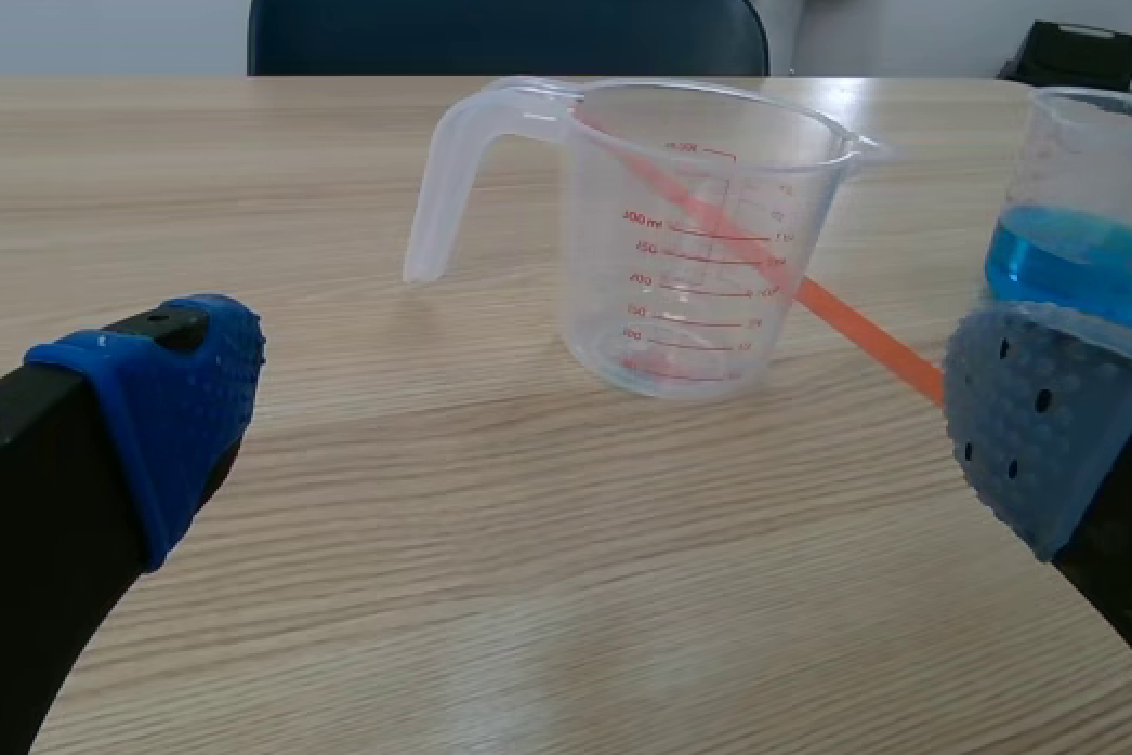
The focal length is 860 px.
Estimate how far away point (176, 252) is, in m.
0.344
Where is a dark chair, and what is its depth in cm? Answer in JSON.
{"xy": [505, 7], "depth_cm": 71.5}
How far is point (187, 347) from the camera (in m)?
0.096
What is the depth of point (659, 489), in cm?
24.6
